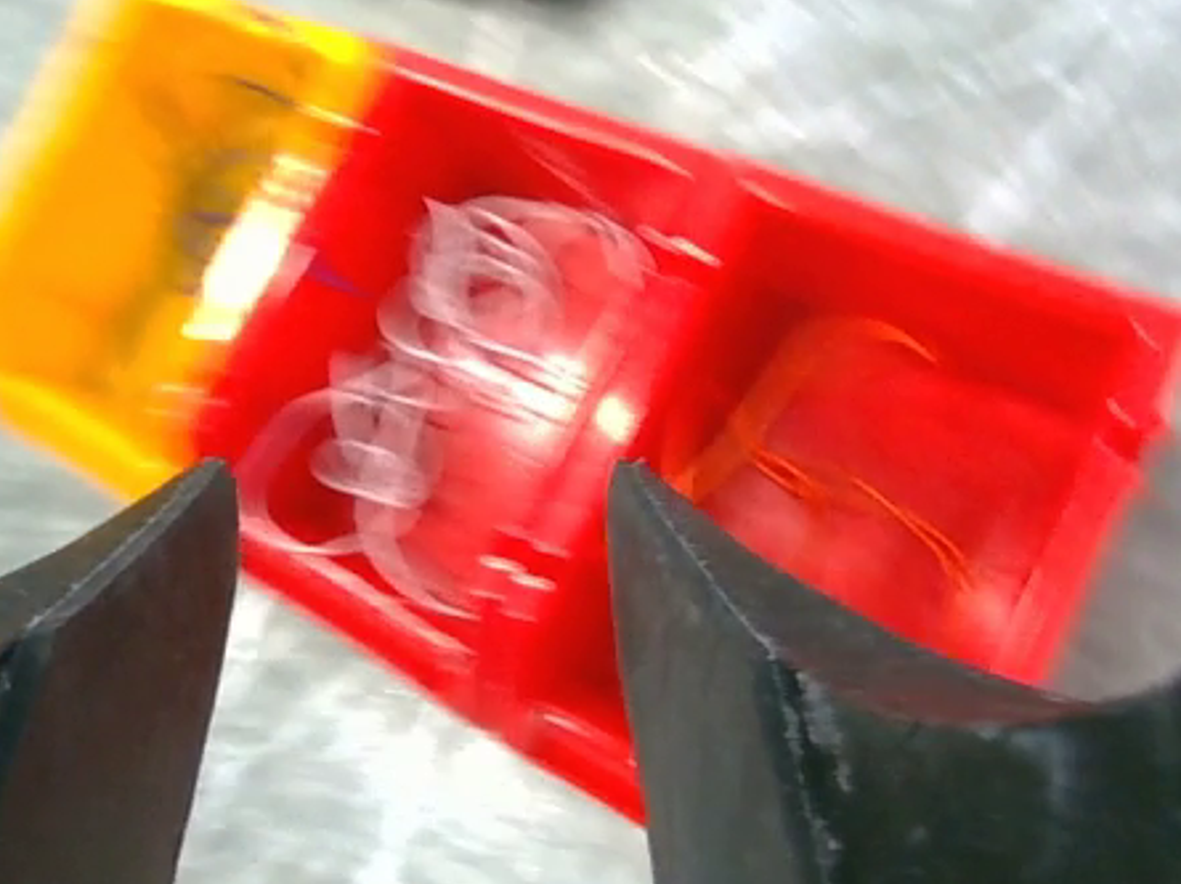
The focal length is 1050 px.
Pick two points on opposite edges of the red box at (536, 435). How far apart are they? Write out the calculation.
Physical size ~ 23.9 cm
Edge pixels: (242, 335), (1076, 620)
Size in the image = sqrt((1076 - 242)**2 + (620 - 335)**2) = 881 px
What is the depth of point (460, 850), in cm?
34.0
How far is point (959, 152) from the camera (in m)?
0.344
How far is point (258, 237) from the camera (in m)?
0.335
